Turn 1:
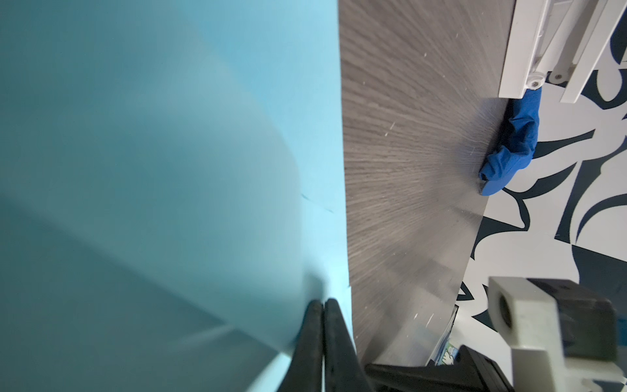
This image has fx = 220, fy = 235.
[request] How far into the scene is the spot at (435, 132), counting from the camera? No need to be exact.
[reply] 6 in
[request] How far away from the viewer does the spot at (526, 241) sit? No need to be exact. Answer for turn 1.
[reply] 20 in
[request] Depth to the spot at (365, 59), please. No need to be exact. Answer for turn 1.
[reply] 3 in
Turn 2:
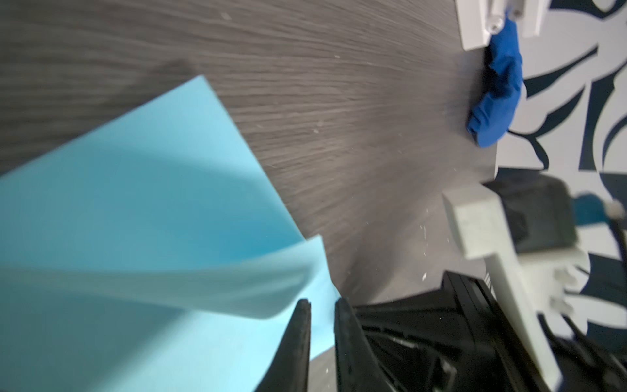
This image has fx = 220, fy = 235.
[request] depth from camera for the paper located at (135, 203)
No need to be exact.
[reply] 3 in
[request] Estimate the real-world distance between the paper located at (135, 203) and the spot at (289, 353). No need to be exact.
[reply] 3 in
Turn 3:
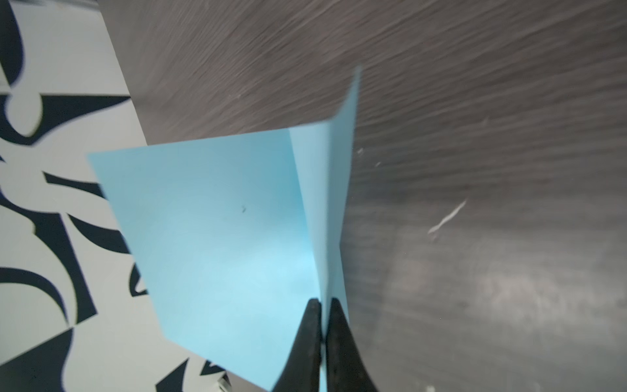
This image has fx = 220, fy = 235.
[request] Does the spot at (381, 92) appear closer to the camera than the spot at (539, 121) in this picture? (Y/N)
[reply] N
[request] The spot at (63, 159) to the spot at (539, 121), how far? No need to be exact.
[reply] 22 in
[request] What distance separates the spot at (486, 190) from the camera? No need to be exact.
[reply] 4 in
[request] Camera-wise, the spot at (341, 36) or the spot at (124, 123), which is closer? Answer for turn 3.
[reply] The spot at (341, 36)
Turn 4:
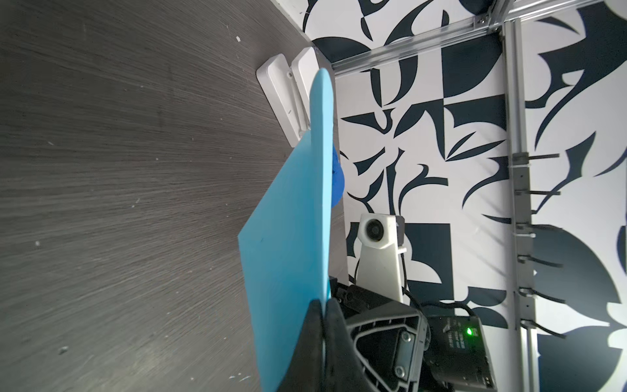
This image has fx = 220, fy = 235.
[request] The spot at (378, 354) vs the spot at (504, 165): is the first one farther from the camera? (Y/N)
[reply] N
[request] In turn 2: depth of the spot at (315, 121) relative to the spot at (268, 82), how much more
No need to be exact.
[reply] 1 in
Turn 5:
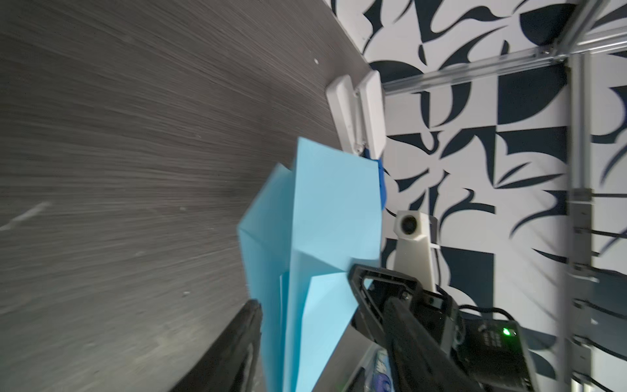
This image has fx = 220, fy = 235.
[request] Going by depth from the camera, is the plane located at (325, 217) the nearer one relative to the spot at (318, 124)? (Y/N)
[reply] Y
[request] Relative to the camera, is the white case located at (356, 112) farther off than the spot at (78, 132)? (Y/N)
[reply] Y
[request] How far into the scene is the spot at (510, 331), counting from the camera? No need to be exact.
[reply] 8 in
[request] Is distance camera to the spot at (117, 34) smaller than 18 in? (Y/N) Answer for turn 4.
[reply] Y
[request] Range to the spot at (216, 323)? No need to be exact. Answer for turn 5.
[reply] 9 in
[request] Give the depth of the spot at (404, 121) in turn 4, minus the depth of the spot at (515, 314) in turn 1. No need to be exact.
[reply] 21 in
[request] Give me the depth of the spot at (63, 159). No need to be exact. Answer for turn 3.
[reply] 14 in
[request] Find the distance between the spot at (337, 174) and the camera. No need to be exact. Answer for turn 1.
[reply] 3 in
